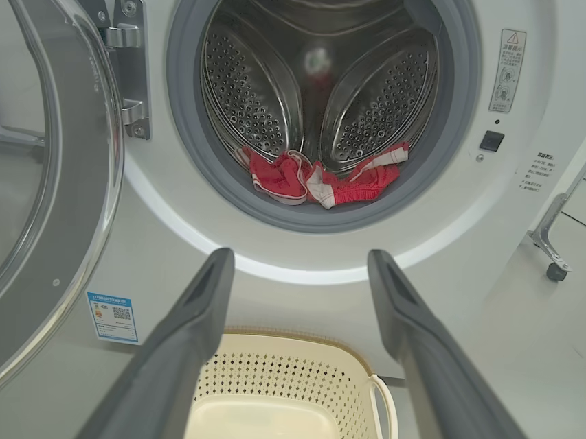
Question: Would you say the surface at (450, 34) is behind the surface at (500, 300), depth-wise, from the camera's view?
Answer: No

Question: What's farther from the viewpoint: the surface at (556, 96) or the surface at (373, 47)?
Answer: surface at (373, 47)

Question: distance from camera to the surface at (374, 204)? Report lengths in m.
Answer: 0.384

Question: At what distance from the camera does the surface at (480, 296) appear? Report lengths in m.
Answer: 0.429

